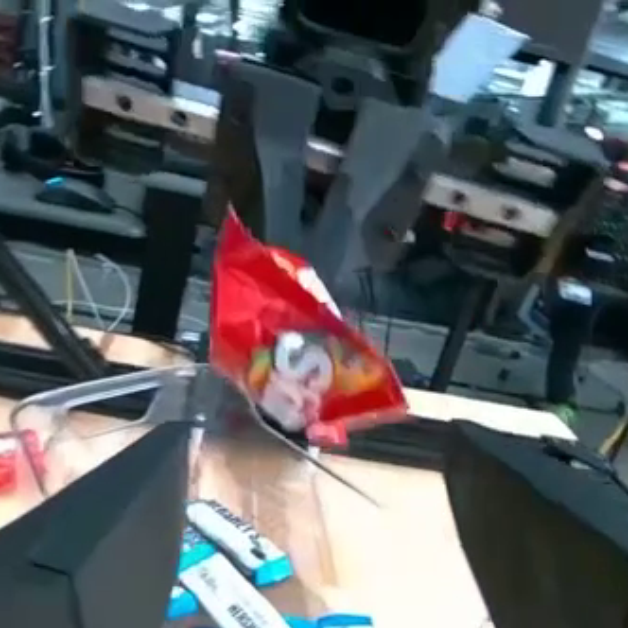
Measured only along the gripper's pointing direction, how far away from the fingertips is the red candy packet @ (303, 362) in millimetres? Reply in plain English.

The forward offset of the red candy packet @ (303, 362) from the gripper's fingertips along the approach axis is 49 millimeters.

